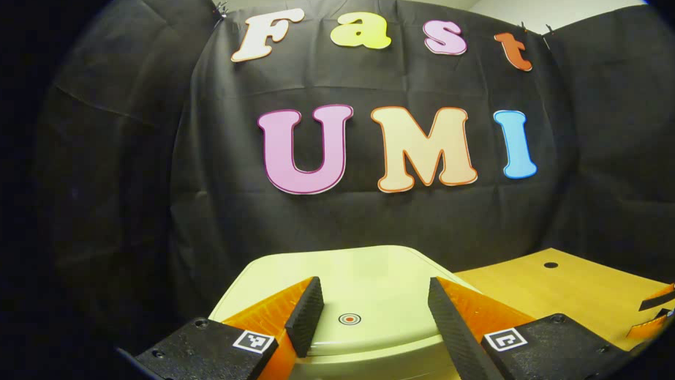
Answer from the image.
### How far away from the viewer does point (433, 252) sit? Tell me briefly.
Looks like 68.1 cm.

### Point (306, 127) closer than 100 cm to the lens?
Yes

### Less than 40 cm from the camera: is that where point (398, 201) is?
No

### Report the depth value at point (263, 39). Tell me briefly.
Looks like 68.2 cm.

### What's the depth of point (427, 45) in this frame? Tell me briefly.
Its depth is about 67.0 cm.

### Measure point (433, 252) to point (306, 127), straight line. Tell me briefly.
Somewhere around 60.9 cm.

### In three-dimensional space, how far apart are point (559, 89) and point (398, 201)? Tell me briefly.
Estimated: 100.2 cm.

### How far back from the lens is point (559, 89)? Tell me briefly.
Estimated at 59.6 cm.

